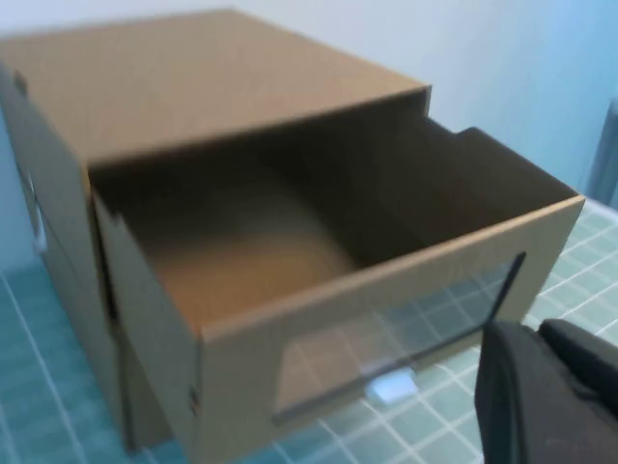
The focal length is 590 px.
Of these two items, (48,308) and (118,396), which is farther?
(48,308)

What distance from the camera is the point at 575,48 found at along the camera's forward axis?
43.16 inches

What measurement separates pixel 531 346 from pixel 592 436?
0.085 ft

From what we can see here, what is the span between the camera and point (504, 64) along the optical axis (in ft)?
3.279

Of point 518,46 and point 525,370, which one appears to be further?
point 518,46

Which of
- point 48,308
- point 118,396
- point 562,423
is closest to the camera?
point 562,423

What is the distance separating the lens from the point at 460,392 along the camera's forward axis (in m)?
0.522

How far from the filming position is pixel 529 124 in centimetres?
111.9

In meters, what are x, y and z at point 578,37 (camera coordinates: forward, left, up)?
(1.089, -0.492, 0.368)

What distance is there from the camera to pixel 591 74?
1.167 meters

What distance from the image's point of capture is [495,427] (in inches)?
4.10

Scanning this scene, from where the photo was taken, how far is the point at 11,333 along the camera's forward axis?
591 mm

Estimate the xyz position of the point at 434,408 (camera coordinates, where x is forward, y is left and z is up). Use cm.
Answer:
(50.8, -10.6, -14.7)

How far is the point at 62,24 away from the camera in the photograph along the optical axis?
1.884ft

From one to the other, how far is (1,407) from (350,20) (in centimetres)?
59.2

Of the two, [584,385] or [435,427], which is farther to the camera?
[435,427]

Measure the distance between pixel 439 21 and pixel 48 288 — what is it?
2.109ft

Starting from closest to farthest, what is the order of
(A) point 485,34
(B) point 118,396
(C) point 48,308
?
(B) point 118,396 < (C) point 48,308 < (A) point 485,34

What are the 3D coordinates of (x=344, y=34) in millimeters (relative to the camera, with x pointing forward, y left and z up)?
(772, -43, 266)

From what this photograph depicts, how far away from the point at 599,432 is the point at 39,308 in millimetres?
633

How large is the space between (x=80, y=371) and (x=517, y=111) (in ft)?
2.846

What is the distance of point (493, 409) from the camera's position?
0.105 meters

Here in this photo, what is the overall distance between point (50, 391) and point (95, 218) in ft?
0.782
